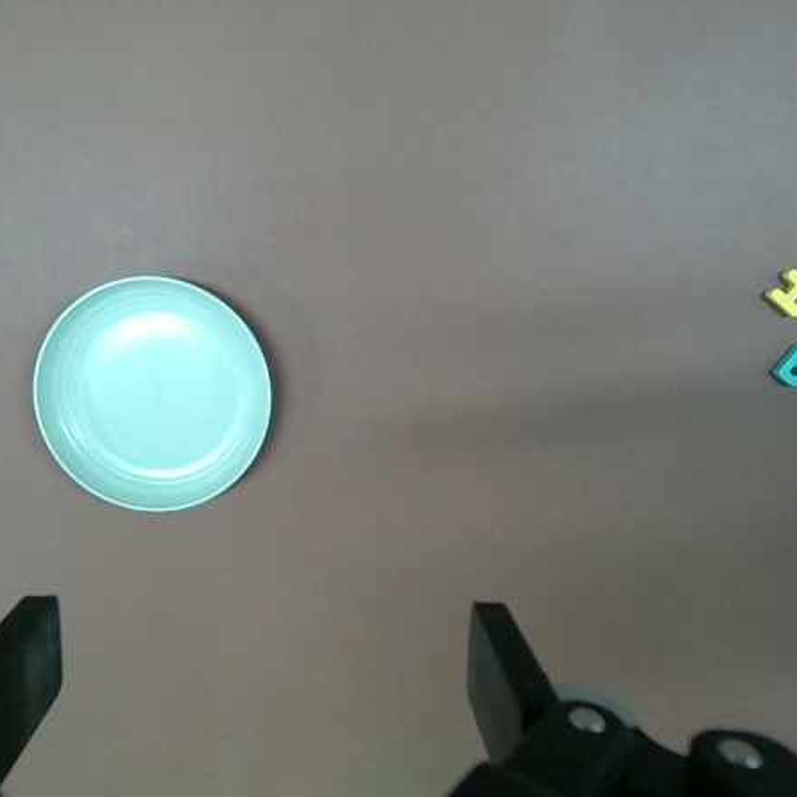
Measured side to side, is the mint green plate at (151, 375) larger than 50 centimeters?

No.

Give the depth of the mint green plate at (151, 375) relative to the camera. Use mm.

From the viewpoint of this photo, the mint green plate at (151, 375) is 597 millimeters away.

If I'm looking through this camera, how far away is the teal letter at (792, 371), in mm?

The depth of the teal letter at (792, 371) is 594 millimeters.

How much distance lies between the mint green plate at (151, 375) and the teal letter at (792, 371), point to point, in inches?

In the real scene, the mint green plate at (151, 375) and the teal letter at (792, 371) are separated by 21.8 inches, point to point.

